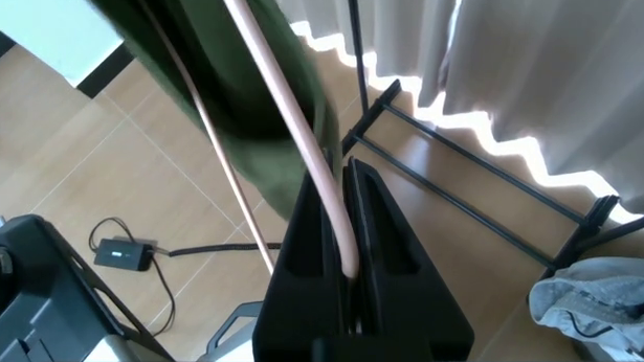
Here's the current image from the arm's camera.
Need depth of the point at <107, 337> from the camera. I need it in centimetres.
34.0

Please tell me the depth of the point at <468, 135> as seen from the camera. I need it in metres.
1.173

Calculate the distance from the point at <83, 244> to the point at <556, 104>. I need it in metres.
1.752

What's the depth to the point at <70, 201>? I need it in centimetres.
149.9

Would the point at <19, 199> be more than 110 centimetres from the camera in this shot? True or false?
true

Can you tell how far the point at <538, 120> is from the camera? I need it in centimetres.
97.2

